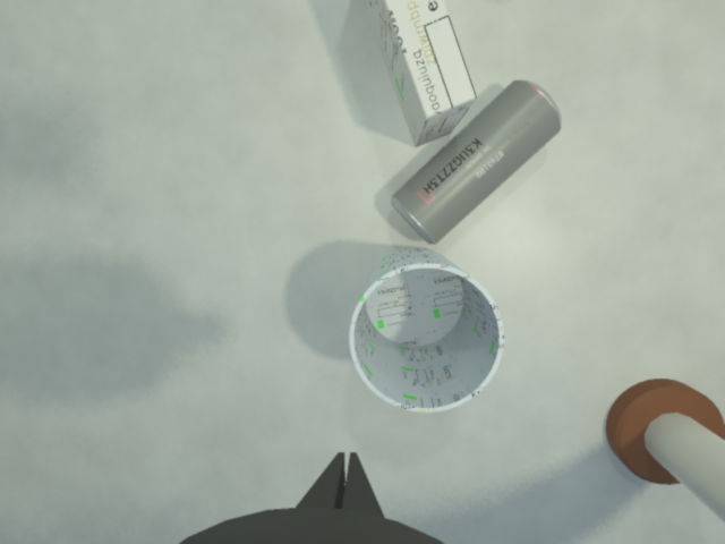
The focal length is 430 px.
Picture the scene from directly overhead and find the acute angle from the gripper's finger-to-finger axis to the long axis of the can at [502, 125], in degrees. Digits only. 43
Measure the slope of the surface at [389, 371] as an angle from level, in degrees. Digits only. 90
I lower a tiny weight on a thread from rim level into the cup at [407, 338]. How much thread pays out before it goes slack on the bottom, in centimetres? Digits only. 12
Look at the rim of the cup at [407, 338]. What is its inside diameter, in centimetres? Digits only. 9
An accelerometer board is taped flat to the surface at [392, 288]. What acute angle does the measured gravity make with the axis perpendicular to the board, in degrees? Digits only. 0
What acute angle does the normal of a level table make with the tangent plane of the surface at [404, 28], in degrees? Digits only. 90
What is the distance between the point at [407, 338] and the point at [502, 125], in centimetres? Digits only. 19
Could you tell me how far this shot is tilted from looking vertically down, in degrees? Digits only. 8
